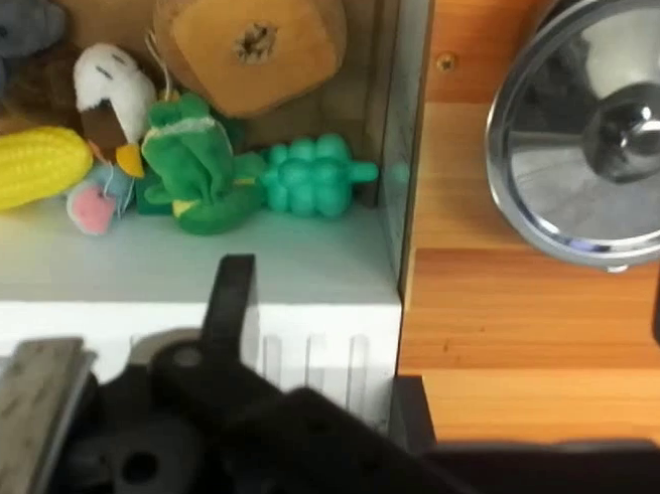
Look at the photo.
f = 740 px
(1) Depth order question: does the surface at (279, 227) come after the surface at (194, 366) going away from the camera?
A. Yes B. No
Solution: A
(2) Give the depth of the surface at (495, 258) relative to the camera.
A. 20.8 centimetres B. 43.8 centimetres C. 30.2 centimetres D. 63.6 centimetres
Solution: C
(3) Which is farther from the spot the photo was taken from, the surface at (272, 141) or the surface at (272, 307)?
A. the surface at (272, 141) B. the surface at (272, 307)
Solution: A
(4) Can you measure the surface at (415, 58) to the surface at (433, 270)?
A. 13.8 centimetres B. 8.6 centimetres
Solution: B
